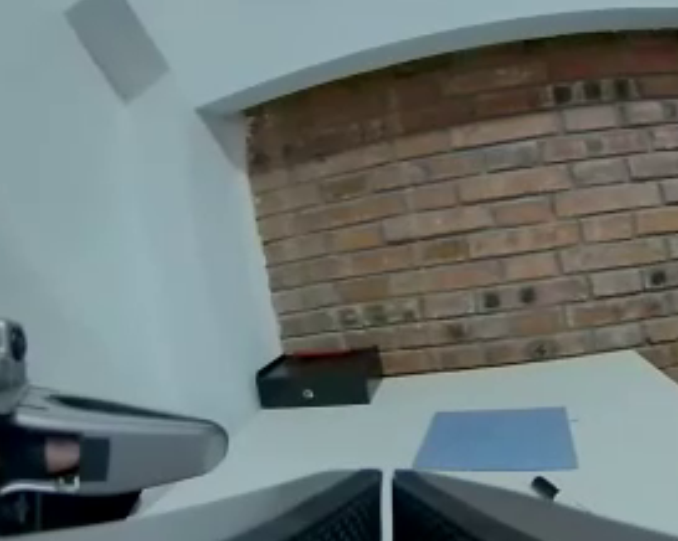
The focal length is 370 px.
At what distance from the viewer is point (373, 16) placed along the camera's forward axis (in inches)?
24.83

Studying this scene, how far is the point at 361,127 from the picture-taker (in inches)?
31.78

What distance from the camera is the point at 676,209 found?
59.2 cm

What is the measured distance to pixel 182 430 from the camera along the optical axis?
15.4cm

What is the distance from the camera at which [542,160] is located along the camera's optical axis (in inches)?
27.00

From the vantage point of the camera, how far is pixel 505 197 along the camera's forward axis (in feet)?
2.35

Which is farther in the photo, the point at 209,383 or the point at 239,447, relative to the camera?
the point at 209,383

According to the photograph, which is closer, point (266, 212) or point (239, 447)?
point (239, 447)

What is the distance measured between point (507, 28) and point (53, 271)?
0.92 metres

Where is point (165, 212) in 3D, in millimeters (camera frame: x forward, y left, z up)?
(732, 349, 118)

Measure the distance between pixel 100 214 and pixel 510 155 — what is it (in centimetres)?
83.0

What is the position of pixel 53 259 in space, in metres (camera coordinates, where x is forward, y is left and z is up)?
(0.593, 0.501, 0.025)

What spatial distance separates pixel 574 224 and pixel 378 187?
42.4cm

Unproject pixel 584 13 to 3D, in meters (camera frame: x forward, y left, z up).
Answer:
(0.517, -0.424, 0.477)

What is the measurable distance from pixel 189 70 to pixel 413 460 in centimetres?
85.8

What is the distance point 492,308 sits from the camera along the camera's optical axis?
73.9cm

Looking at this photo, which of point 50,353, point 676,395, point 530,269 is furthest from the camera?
point 530,269

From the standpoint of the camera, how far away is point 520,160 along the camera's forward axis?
701 mm

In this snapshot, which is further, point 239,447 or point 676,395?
point 239,447

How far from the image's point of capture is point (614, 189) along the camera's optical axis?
638 millimetres

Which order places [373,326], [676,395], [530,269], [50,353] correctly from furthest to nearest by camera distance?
[373,326] → [530,269] → [50,353] → [676,395]

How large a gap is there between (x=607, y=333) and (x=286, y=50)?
2.865ft

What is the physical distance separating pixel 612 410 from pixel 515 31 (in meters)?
0.69
